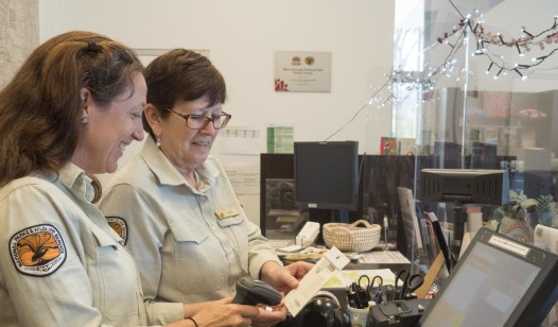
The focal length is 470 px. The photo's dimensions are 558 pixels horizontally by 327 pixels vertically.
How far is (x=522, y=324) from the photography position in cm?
71

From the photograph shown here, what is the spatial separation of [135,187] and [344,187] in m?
1.58

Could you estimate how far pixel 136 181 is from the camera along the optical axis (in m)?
1.32

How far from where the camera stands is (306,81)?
12.2ft

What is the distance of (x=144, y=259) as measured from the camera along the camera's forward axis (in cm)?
130

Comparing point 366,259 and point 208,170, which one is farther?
point 366,259

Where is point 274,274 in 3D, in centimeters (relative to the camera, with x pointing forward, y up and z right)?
(147, -35, -1)

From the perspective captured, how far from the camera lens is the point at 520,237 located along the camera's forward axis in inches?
53.2

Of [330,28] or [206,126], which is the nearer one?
[206,126]

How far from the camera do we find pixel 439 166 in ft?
7.72

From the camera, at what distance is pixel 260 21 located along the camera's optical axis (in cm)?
369

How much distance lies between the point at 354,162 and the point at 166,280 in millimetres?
1541

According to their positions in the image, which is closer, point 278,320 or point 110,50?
point 110,50

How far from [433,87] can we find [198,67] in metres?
1.65

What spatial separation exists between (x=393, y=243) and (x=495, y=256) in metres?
1.81

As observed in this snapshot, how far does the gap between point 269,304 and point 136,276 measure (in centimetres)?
32

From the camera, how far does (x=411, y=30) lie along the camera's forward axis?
10.6ft

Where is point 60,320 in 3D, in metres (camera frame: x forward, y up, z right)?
(0.88, -0.28, -0.39)

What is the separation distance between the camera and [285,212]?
9.56 ft

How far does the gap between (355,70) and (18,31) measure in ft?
7.64

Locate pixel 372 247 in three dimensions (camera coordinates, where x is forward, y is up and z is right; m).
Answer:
(2.46, -0.45, 0.50)

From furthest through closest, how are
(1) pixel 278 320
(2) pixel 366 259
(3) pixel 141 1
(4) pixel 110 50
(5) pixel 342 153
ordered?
(3) pixel 141 1
(5) pixel 342 153
(2) pixel 366 259
(1) pixel 278 320
(4) pixel 110 50

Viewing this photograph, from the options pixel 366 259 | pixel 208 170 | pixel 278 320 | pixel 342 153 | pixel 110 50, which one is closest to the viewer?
pixel 110 50
